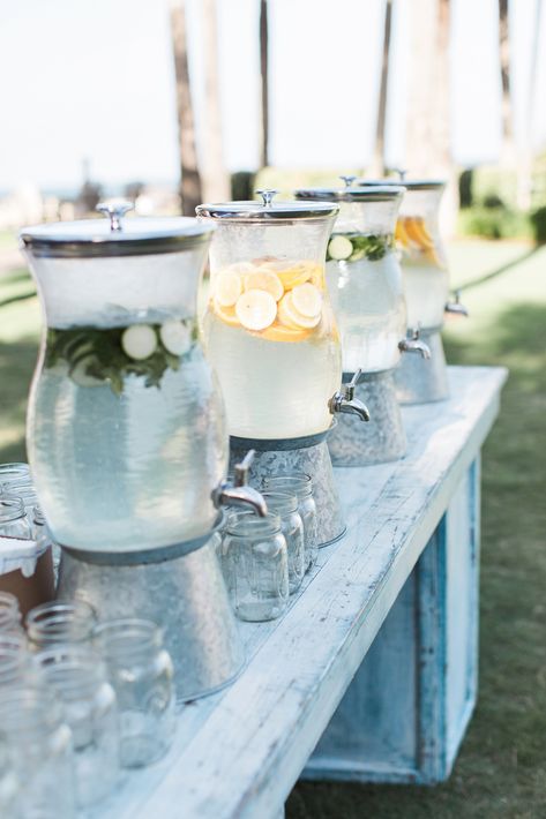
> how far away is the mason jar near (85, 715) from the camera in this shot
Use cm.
145.0 centimeters
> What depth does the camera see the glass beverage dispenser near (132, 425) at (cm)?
158.1 centimeters
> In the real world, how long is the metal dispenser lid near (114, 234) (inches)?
6.9 inches
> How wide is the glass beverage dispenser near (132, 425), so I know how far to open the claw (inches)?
7.4 inches
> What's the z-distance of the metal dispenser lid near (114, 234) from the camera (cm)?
154.0 centimeters
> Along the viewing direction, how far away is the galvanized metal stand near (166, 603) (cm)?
163.9 centimeters
